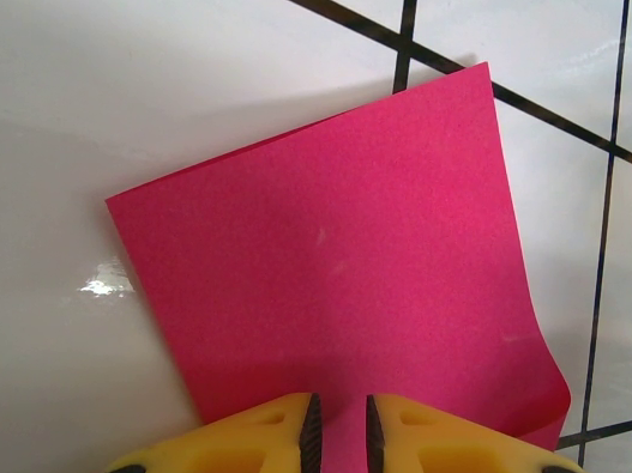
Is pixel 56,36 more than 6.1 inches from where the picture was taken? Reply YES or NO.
NO

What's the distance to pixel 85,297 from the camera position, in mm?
73

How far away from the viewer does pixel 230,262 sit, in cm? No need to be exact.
8

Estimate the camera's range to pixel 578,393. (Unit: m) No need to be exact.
0.15

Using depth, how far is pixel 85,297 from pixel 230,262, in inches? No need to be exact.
1

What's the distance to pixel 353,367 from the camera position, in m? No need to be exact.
0.10

